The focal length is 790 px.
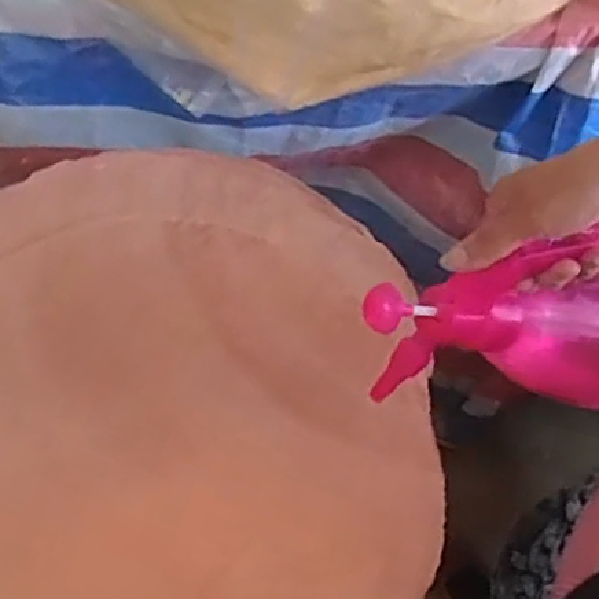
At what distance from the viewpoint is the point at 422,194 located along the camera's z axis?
102.7 centimetres

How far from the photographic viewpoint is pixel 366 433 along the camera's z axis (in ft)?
2.406

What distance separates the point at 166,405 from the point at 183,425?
0.085ft

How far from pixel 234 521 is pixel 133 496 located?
0.292ft

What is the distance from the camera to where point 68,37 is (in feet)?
2.744

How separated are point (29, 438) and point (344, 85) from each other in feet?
1.489

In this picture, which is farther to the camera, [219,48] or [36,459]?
[219,48]

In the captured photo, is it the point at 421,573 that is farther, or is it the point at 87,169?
the point at 87,169

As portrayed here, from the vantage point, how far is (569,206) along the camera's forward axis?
1.541 ft

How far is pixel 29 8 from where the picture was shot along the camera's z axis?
32.57 inches

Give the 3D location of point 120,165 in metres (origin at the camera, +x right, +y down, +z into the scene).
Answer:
(-0.199, -0.148, 0.866)

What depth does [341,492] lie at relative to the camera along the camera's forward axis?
27.19 inches

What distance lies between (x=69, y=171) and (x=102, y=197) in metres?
0.050

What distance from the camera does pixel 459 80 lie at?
0.838m

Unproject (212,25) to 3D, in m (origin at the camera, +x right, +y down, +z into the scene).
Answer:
(-0.086, -0.268, 0.773)

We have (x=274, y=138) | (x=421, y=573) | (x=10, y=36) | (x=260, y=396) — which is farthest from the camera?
(x=274, y=138)

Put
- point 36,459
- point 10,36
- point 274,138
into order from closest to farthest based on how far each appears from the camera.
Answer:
point 36,459, point 10,36, point 274,138

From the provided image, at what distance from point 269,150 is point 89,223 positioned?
9.54 inches

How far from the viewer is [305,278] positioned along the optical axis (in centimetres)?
81.7

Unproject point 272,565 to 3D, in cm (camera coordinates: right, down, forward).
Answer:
(-2.2, 21.1, 62.7)

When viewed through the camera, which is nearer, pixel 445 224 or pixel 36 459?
pixel 36 459

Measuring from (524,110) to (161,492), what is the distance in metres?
0.542

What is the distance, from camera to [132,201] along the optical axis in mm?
847
